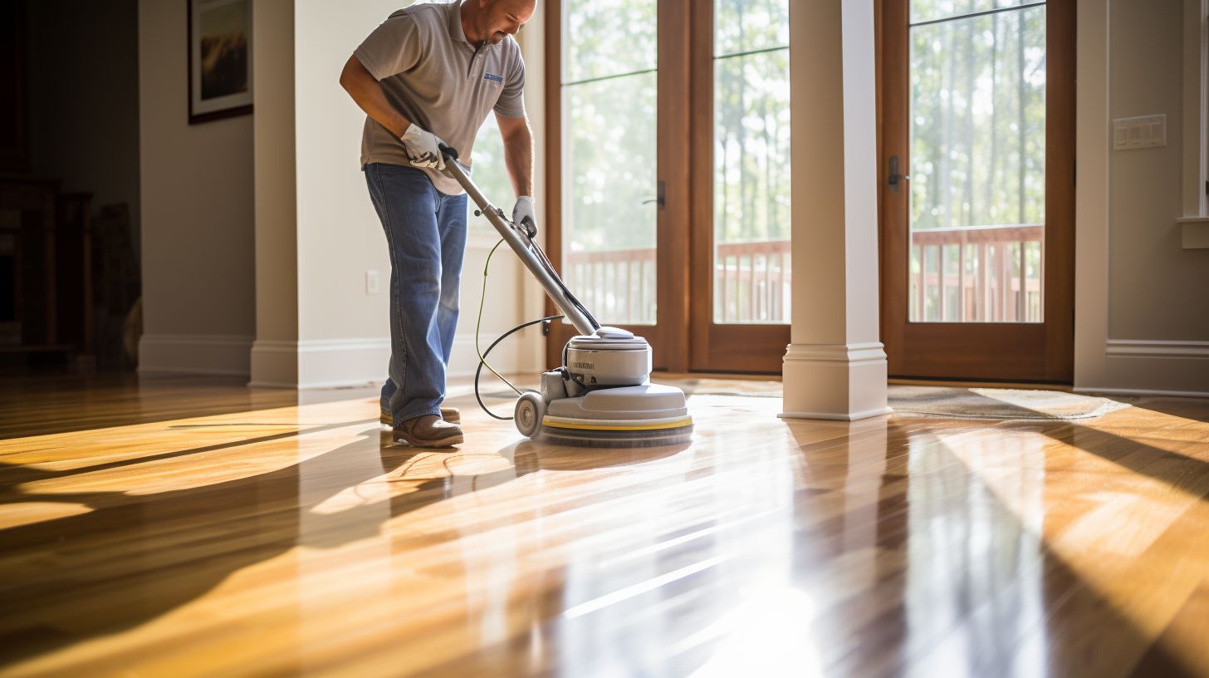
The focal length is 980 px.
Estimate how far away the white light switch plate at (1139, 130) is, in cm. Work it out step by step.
Edges: (1111, 135), (1166, 129)
Physical span: about 21.1 cm
Span in pixels = sqrt((1166 - 1111)^2 + (135 - 129)^2) = 55 px
Depth = focal length * physical span / span in pixels = 980 * 21.1 / 55 = 376.0 cm
